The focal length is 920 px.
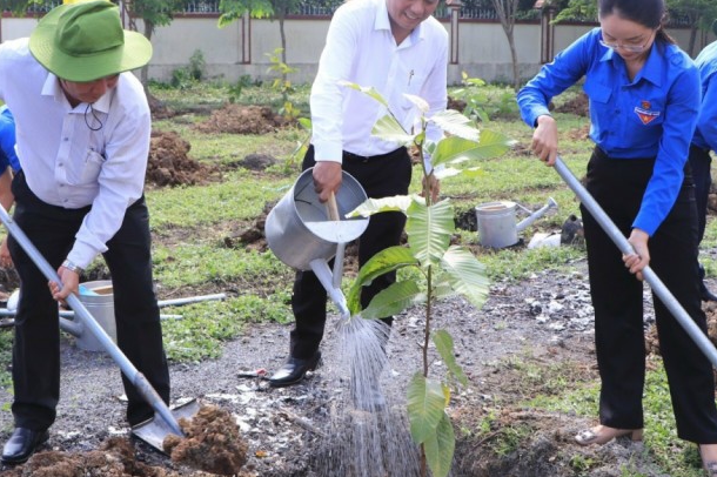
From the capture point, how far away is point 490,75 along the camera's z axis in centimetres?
2586

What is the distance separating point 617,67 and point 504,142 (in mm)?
782

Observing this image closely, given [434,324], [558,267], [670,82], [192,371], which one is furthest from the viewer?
[558,267]

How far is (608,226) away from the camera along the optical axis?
337cm

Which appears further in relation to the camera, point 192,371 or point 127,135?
point 192,371

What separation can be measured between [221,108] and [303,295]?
12.4m

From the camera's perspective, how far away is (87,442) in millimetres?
3787

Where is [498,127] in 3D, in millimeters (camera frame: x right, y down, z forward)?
(2491, -1981, 16549)

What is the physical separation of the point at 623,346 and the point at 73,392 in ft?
8.24

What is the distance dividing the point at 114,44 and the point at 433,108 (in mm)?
1597

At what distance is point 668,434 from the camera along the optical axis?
397 cm

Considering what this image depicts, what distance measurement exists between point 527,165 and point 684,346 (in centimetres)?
814

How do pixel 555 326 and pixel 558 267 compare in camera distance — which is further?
pixel 558 267

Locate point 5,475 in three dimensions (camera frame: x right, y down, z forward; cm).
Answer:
(-116, 78, 300)

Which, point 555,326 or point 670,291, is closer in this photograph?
point 670,291

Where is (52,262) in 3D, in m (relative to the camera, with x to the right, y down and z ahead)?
(-1.21, 0.10, 3.59)

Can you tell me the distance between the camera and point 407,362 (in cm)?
497

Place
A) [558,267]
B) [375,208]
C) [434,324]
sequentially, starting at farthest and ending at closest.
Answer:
[558,267]
[434,324]
[375,208]

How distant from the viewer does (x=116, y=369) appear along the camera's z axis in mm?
4746

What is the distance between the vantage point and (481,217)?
7.51m

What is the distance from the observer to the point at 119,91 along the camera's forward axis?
3.31m

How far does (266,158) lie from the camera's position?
1169cm

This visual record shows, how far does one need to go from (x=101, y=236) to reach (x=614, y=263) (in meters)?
1.95
